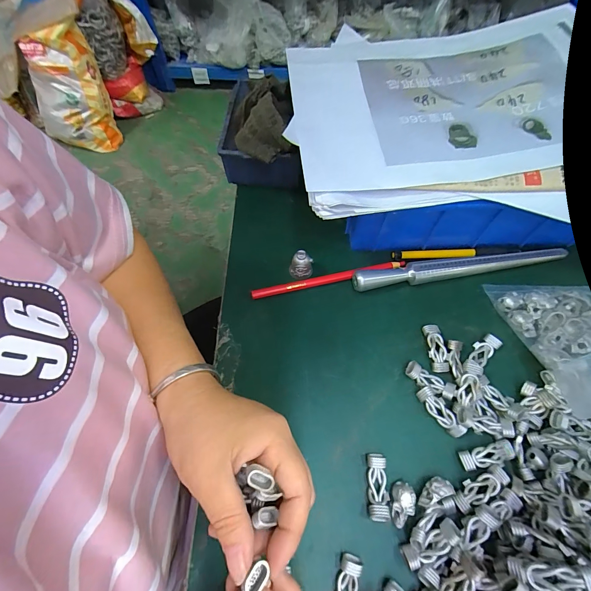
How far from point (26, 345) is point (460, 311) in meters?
0.342

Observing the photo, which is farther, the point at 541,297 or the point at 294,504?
the point at 541,297

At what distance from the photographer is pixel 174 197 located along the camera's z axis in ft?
5.099

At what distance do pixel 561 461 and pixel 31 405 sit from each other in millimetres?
343

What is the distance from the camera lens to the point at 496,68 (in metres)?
0.319

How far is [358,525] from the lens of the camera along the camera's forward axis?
24.5 cm

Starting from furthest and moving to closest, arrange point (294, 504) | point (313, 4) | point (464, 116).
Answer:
point (313, 4) → point (464, 116) → point (294, 504)

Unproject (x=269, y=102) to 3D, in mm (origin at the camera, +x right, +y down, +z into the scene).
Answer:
(-26, -199, 325)

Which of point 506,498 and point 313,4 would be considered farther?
point 313,4

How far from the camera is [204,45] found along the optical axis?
1.993 meters

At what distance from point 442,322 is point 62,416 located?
31.1cm

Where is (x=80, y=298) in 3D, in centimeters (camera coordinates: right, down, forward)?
(-11.8, 0.1, 17.3)

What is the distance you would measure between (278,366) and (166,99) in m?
2.377

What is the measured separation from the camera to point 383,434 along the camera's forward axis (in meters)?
0.276

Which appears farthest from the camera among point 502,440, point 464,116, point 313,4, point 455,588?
point 313,4

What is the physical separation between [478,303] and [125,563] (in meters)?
0.360

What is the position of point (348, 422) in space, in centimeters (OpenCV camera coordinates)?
(4.8, 11.3, 28.1)

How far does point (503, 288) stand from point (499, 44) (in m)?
0.257

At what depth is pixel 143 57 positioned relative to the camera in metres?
2.172

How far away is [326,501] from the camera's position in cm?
25.4

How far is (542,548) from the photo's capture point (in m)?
0.218

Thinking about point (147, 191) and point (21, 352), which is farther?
point (147, 191)

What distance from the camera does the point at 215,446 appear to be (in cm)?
18.4
